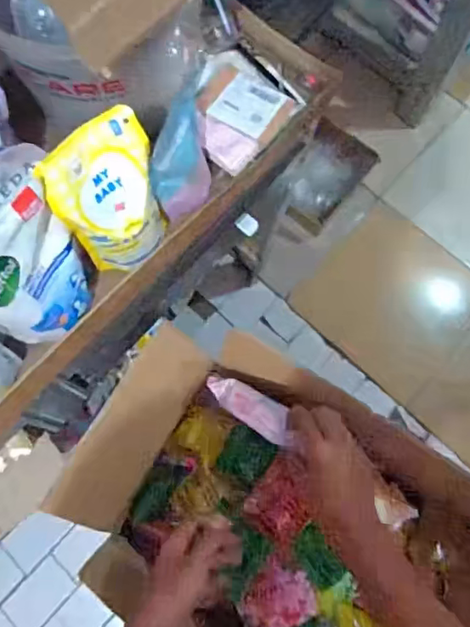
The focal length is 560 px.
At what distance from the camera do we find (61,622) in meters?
1.300

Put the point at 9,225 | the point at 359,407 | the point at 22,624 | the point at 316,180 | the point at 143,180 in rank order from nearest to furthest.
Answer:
the point at 9,225 → the point at 143,180 → the point at 359,407 → the point at 22,624 → the point at 316,180

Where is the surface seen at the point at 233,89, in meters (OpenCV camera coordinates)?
(-0.003, -0.290, 0.694)

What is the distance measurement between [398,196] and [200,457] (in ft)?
3.885

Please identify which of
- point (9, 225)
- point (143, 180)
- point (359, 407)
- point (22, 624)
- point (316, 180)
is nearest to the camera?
point (9, 225)

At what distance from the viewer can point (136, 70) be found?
57.8 centimetres

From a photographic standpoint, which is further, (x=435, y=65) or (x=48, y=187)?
(x=435, y=65)

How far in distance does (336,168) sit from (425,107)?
29.9cm

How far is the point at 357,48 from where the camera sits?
1.508 m

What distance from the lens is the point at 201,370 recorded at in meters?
0.763

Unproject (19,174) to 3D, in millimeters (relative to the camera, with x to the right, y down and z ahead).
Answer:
(-212, -137, 525)

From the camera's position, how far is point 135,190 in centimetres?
55.7

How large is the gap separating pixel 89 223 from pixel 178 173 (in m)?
0.122

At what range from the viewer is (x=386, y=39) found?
143.4cm

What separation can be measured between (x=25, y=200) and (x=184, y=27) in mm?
297

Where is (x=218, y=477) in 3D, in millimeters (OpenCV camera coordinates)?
(-23, 206, 735)

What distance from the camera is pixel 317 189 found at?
1475mm

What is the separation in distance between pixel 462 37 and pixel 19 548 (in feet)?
5.257

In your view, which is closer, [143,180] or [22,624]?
[143,180]

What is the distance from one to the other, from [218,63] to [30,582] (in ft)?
3.942

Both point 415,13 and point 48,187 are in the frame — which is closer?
point 48,187

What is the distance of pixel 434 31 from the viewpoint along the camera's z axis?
4.324ft

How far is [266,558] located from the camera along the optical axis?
2.211ft
